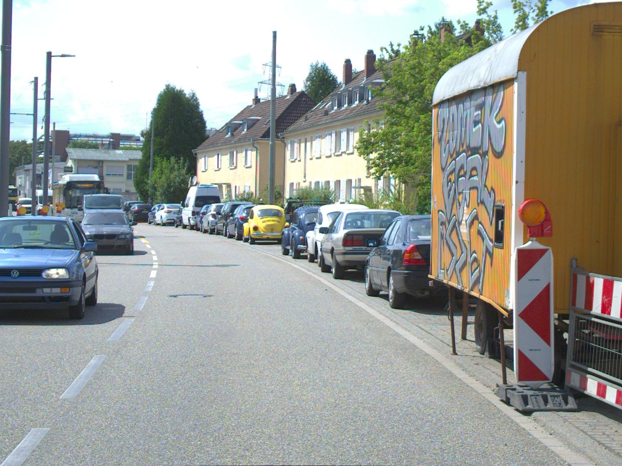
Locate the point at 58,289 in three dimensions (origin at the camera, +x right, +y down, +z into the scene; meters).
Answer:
(-3.37, 0.74, 17.69)

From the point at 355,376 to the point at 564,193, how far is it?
2752mm

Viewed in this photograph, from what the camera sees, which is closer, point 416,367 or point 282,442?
point 282,442

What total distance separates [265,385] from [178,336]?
419 centimetres

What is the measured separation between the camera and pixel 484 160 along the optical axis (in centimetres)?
1190

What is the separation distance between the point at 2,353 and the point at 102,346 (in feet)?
3.85

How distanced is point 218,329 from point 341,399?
5.88 metres

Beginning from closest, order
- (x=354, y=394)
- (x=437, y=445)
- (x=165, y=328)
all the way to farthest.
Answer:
(x=437, y=445)
(x=354, y=394)
(x=165, y=328)

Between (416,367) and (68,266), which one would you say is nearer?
(416,367)

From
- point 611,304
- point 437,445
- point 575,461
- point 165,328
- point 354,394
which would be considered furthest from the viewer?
point 165,328

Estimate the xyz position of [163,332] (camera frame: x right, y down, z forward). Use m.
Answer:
(-1.74, 1.17, 15.70)

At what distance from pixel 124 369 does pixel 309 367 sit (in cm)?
172

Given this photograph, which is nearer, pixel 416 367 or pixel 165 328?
pixel 416 367

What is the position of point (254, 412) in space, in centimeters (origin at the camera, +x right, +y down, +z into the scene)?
(-42, 132, 985)

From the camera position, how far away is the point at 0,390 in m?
10.7

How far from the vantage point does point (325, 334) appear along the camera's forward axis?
1570 cm

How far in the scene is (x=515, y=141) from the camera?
10.5 meters

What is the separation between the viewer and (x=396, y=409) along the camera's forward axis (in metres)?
10.0

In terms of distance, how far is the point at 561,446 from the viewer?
28.2 feet

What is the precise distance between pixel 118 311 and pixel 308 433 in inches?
401

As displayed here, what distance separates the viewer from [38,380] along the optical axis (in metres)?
11.4

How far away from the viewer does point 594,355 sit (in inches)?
432

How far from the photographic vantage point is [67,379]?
37.8ft
